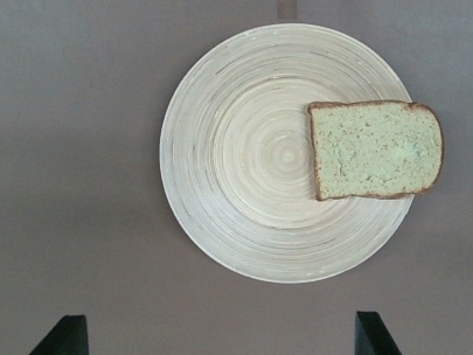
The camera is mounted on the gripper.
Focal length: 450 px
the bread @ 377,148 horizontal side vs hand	Right.
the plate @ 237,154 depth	54.7 cm.
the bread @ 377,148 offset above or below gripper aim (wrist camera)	3.5 cm up.
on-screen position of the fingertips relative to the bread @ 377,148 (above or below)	Below.
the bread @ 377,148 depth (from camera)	50.4 cm.
